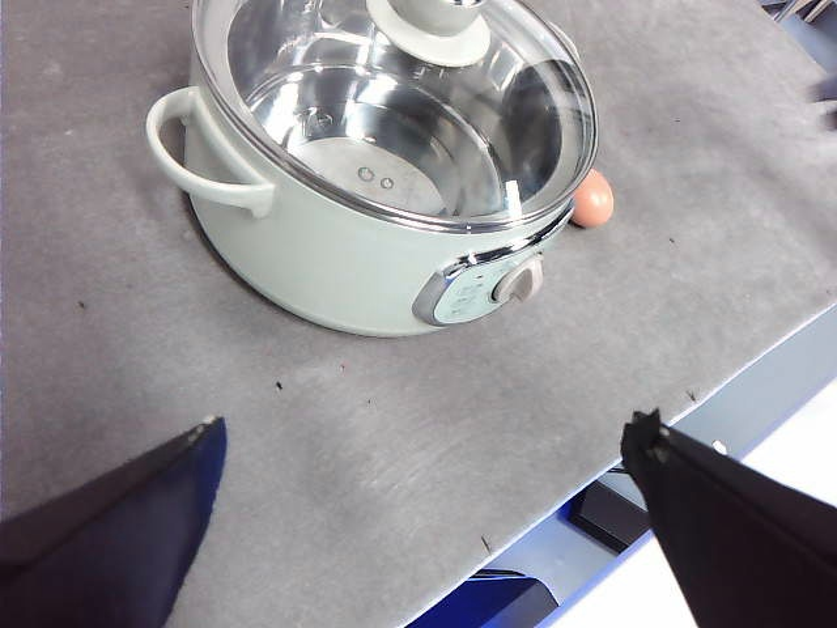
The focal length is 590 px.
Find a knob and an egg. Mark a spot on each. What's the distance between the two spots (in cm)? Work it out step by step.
Knob: pixel (521, 281), depth ≈ 35.7 cm
Egg: pixel (594, 195), depth ≈ 51.7 cm
Difference in the image plane ≈ 12.2 cm
Depth difference = 51.7 − 35.7 = 16.0 cm
Distance = √(difference in the image plane² + depth difference²) = √(12.2² + 16.0²) = 20.1 cm
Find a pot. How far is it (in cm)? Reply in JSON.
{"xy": [390, 153], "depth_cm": 47.5}
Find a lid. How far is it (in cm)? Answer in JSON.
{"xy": [434, 118], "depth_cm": 46.9}
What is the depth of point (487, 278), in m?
0.336
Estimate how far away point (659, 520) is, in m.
0.118
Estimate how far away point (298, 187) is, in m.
0.282
